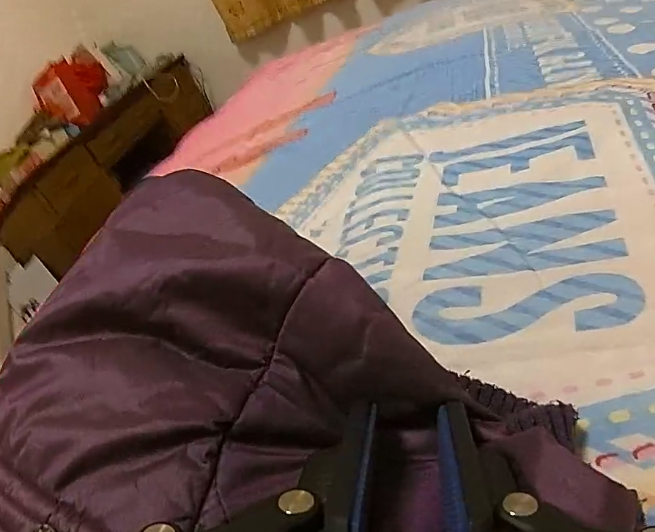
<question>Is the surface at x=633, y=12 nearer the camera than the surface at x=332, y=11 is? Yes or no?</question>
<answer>yes</answer>
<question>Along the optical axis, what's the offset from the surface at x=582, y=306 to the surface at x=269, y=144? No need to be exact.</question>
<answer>roughly 0.4 m</answer>
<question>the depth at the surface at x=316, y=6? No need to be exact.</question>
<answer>roughly 1.7 m</answer>
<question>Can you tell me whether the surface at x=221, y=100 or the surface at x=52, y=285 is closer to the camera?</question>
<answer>the surface at x=52, y=285</answer>
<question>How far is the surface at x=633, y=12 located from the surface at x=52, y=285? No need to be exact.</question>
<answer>roughly 1.9 m</answer>
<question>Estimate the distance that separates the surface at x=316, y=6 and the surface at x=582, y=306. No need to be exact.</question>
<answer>roughly 1.9 m</answer>
